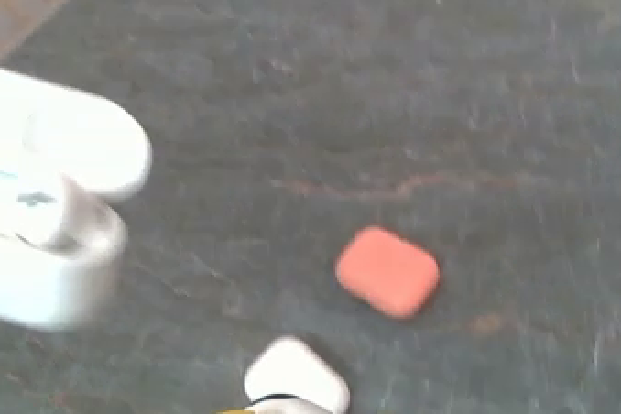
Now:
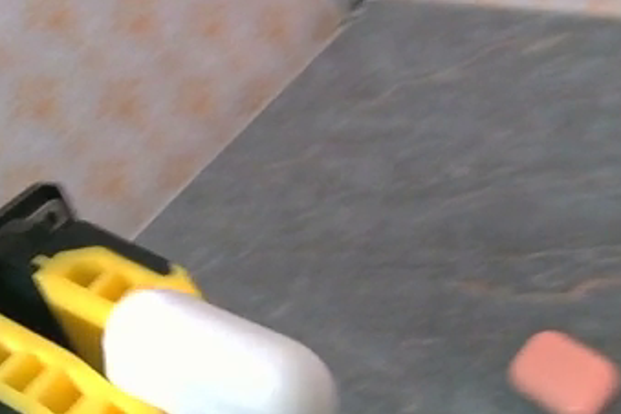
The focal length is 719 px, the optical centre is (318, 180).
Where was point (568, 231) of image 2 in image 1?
[394, 129]
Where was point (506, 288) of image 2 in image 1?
[332, 187]
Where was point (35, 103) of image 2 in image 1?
out of view
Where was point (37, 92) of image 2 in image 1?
out of view
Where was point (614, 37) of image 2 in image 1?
out of view
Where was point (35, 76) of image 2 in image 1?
out of view
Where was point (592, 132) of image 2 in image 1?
[419, 31]
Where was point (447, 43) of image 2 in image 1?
out of view
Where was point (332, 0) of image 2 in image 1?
out of view
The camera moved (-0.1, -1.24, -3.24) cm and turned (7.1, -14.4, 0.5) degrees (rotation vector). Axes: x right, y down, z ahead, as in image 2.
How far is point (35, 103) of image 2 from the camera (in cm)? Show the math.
Match in image 1: out of view, so can't triangulate
Depth by eye ≈ 75.3 cm
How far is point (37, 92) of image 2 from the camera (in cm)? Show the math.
Match in image 1: out of view, so can't triangulate
Depth by eye ≈ 75.1 cm
